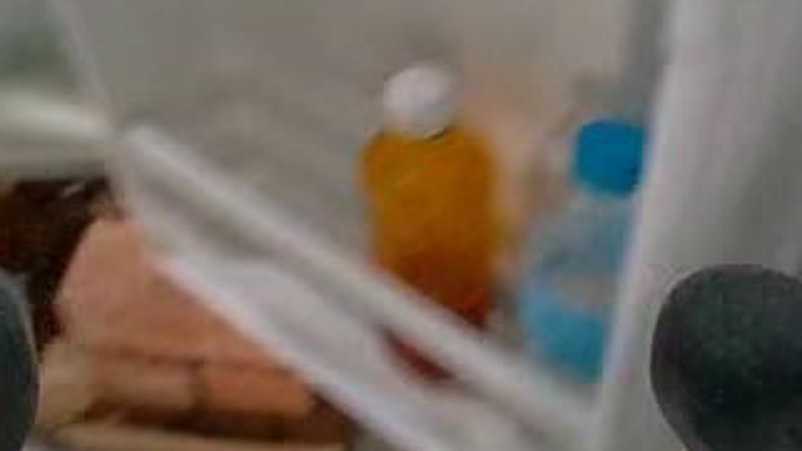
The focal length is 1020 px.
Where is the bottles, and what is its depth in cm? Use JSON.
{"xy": [434, 200], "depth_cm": 47.3}
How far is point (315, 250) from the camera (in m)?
0.522
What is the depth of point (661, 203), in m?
0.302
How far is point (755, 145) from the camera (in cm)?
29.6
